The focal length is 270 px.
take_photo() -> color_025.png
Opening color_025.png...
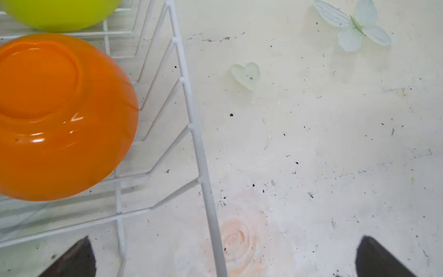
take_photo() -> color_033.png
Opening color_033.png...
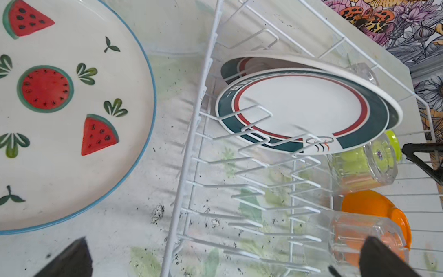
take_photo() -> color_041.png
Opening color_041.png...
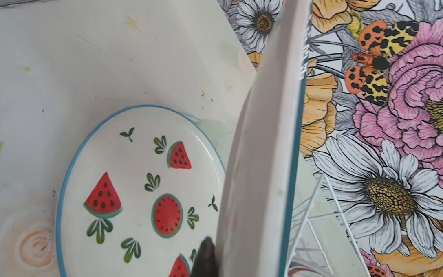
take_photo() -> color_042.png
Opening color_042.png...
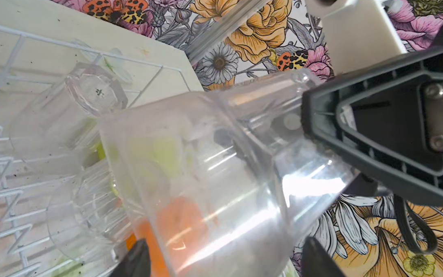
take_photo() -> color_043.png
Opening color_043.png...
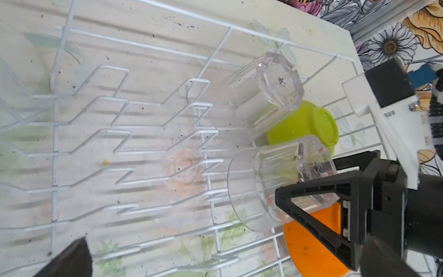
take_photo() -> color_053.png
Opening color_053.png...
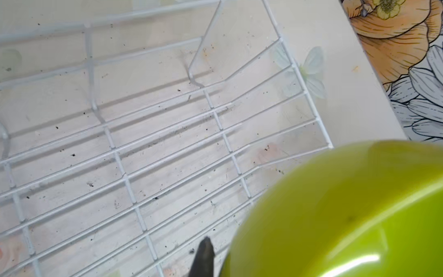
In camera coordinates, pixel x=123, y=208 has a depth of 11.1 inches.
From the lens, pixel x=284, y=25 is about 16.3 inches away.
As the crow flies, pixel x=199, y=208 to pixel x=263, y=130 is 4.9 inches.
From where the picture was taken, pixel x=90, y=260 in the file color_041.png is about 9.1 inches away.
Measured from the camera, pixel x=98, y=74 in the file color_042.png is 11.5 inches away.
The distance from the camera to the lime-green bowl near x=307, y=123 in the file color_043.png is 14.1 inches.
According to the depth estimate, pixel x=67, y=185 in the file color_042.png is 13.3 inches from the camera.
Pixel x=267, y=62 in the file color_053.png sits 15.2 inches from the camera.
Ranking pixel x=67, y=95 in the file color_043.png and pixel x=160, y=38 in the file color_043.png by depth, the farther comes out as pixel x=160, y=38 in the file color_043.png.
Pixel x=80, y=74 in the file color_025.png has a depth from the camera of 6.8 inches.
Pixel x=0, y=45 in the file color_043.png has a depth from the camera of 9.9 inches.
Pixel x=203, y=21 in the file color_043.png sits 16.3 inches from the camera.
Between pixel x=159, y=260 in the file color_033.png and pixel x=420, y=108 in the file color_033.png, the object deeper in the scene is pixel x=420, y=108 in the file color_033.png.
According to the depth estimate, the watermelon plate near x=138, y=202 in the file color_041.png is 10.9 inches from the camera.
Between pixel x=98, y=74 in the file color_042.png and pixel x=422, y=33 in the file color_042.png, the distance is 27.8 inches.
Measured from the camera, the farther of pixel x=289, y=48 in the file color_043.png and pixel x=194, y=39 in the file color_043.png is pixel x=289, y=48 in the file color_043.png.
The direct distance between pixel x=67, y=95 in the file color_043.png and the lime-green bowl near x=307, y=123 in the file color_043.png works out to 11.1 inches.
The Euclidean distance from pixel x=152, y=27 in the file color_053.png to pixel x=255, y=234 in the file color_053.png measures 11.9 inches.
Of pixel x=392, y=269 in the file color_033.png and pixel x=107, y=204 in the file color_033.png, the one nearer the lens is pixel x=392, y=269 in the file color_033.png.
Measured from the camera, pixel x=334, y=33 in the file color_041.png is 19.6 inches away.
